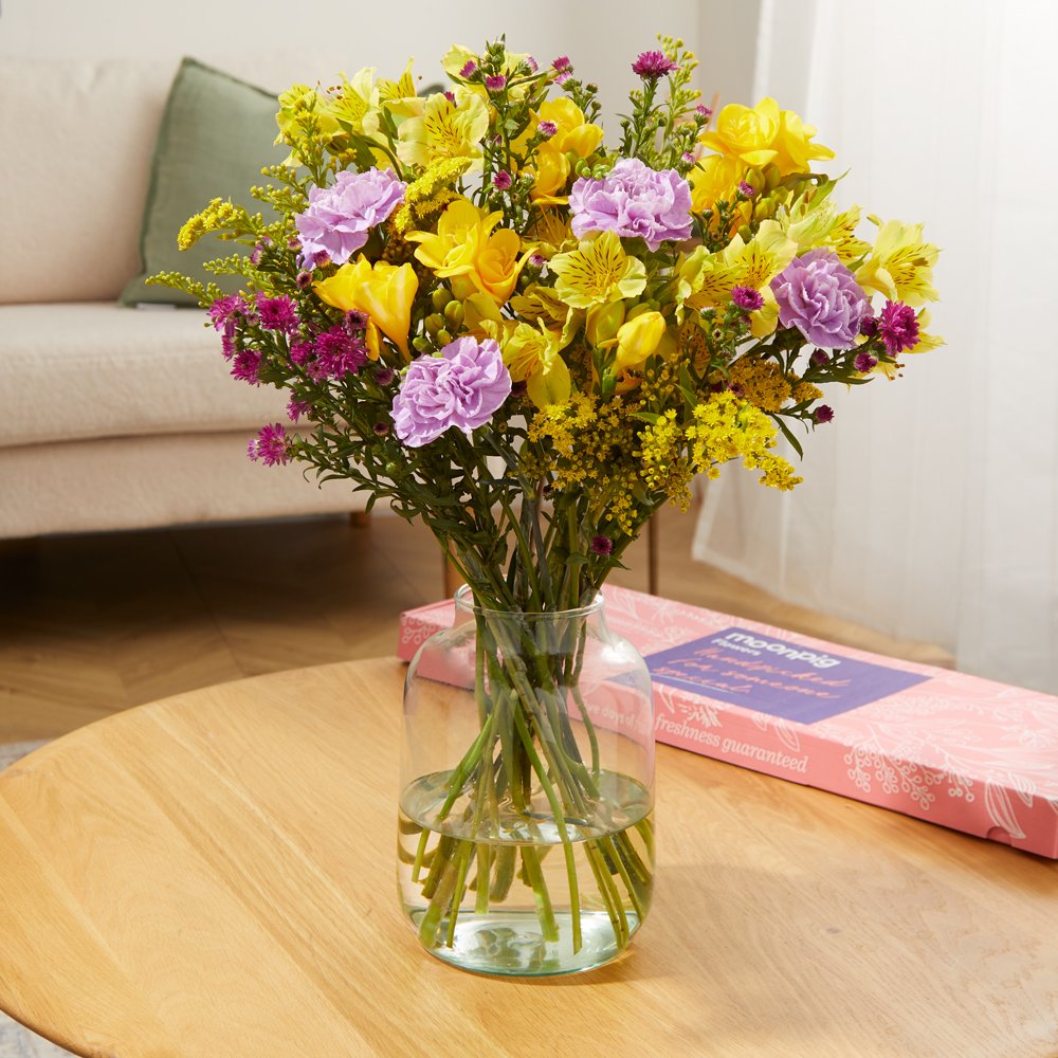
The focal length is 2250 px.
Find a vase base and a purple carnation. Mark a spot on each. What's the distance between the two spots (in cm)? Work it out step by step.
Vase base: at (527, 945), depth: about 137.2 cm
Purple carnation: at (634, 203), depth: about 124.1 cm
Gap in the image plane: about 43.8 cm
Depth gap = 137.2 - 124.1 = 13.1 cm
Straight-line distance = sqrt(gap in the image plane^2 + depth gap^2) = sqrt(43.8^2 + 13.1^2) = 45.7 cm
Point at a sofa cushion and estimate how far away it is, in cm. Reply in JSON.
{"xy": [202, 172], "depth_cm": 386.2}
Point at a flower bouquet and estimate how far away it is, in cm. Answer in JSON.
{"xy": [543, 419], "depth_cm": 126.9}
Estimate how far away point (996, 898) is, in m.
1.467
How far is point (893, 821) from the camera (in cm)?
159.0
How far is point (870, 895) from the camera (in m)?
1.478
